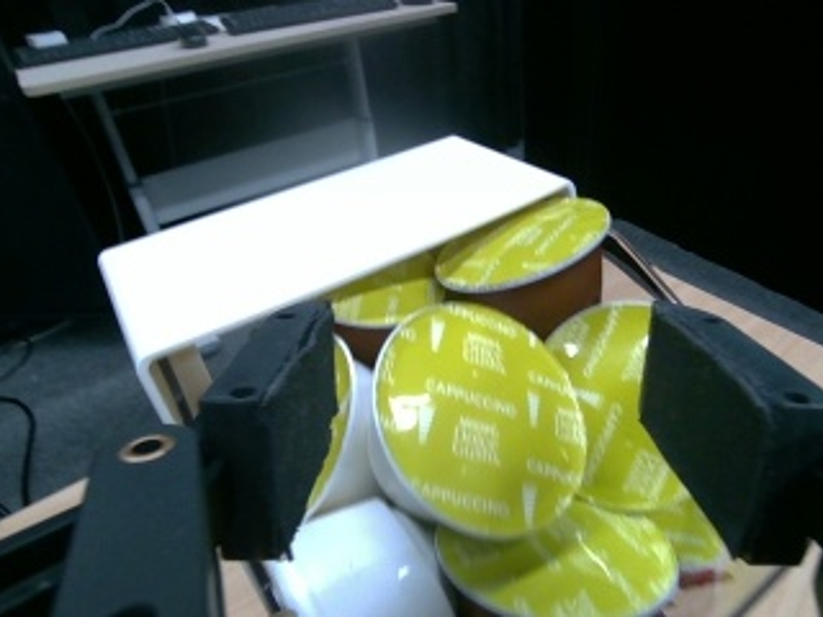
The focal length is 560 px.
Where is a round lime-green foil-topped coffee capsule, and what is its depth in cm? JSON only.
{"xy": [477, 417], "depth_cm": 12.0}
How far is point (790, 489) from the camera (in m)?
0.069
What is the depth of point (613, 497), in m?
0.140
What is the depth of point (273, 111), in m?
1.779
